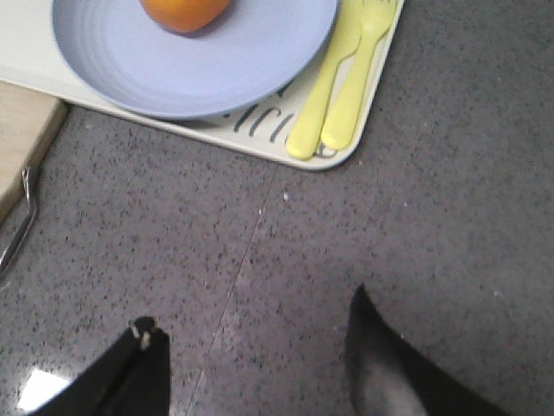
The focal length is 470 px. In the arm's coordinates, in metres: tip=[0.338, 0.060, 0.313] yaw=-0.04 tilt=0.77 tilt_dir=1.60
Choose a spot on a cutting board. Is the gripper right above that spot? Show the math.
Cutting board: at (0, 127)
Going straight down, the gripper lands at: (279, 392)
Offset right in the picture: about -0.200 m
Offset up in the picture: about 0.190 m
Picture right, in the arm's axes = (cos(yaw), sin(yaw)) = (cos(-0.04), sin(-0.04)) = (0.999, -0.040)
Picture up, in the arm's axes = (-sin(yaw), cos(yaw)) = (0.040, 0.999)
Move = offset right * picture right + offset up * picture up = -0.200 * (0.999, -0.040) + 0.190 * (0.040, 0.999) = (-0.192, 0.198) m
New position = tip + move = (0.338, 0.060) + (-0.192, 0.198) = (0.146, 0.258) m
Length of the move = sqrt((-0.192)^2 + 0.198^2) = 0.276 m
Lined up (within 0.02 m)? 0.276 >= 0.02, so no
